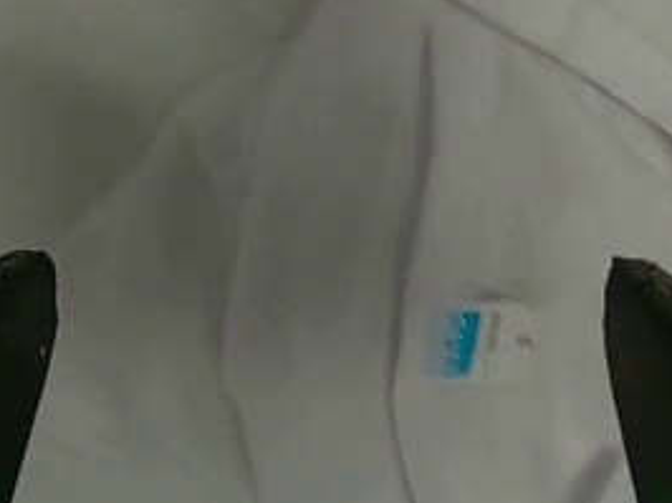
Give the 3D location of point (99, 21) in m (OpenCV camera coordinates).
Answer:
(-0.057, -0.056, 0.239)

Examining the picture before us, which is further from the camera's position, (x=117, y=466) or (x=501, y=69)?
(x=117, y=466)

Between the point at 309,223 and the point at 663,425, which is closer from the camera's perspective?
the point at 663,425

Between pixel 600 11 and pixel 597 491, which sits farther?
pixel 597 491

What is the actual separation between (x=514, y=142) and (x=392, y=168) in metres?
0.032

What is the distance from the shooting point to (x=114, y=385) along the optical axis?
284 millimetres

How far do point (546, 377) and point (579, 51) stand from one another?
95 millimetres

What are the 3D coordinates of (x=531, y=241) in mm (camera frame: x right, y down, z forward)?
(53, -3, 266)

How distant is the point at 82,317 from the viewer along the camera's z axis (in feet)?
0.900

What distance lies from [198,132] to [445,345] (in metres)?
0.091

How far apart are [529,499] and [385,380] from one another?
6.1 cm

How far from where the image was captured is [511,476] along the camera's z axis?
0.982 feet

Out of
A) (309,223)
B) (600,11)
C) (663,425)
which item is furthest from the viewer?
(309,223)

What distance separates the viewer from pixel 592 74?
0.809ft

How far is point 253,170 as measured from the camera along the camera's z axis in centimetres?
25.6

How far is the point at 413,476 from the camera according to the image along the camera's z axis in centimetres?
29.9

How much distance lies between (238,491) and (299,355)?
0.164ft

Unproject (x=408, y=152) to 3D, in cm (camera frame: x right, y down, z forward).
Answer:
(1.9, -2.6, 25.5)

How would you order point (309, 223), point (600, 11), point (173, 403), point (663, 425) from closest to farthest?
point (663, 425)
point (600, 11)
point (309, 223)
point (173, 403)

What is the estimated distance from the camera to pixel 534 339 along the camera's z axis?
280 mm

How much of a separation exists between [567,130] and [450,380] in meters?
0.079

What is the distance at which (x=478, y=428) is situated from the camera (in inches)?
11.49

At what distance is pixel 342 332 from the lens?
0.277 metres
